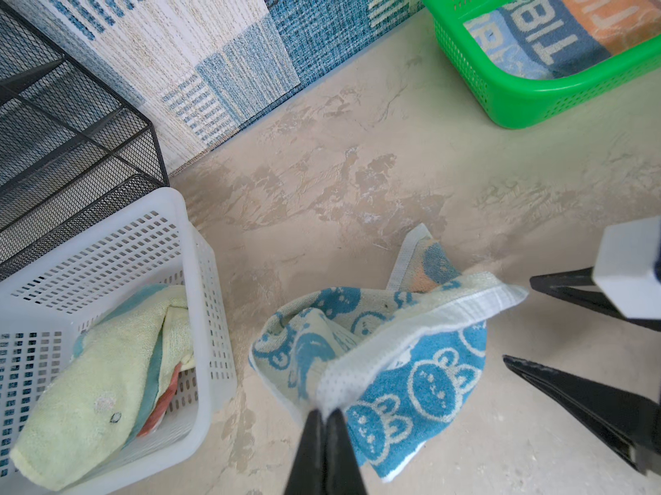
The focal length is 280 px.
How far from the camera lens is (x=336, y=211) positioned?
14.56 inches

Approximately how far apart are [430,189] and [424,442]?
0.25 m

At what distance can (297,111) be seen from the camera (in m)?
0.44

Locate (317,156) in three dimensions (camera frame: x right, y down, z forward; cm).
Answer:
(-2.0, -12.6, 40.6)

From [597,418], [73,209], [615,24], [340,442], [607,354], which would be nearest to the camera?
[340,442]

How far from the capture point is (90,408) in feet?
0.82

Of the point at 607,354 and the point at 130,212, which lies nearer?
the point at 607,354

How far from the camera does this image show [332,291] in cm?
32.2

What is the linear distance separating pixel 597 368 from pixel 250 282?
1.219 feet

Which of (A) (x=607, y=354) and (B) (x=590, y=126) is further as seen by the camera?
(B) (x=590, y=126)

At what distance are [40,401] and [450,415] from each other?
361mm

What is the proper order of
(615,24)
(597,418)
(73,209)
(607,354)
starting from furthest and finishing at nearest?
(73,209), (615,24), (607,354), (597,418)

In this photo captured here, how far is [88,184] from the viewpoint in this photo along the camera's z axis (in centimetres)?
43.2

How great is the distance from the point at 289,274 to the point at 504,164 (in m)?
0.29

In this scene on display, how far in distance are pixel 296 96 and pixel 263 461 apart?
18.89 inches

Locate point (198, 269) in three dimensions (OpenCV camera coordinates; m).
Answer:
(-0.135, 0.021, 0.281)

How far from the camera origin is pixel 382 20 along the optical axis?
0.45m

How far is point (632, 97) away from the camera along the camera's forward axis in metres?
0.31

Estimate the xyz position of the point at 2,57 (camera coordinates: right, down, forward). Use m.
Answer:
(-0.371, -0.202, 0.299)

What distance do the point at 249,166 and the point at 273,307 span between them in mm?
217

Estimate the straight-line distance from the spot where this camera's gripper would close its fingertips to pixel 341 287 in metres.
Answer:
0.23

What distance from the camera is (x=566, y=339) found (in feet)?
0.87

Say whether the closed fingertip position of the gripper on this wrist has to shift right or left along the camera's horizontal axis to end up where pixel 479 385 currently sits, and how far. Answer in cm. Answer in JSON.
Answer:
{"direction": "right", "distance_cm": 14.5}

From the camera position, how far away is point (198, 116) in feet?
1.46

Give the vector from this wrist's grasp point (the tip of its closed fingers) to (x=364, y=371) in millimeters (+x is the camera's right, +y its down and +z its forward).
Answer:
(15, -6, 8)

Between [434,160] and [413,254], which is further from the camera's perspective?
[434,160]

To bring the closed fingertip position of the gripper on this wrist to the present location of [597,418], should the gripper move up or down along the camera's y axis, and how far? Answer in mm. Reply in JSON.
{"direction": "down", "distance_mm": 37}
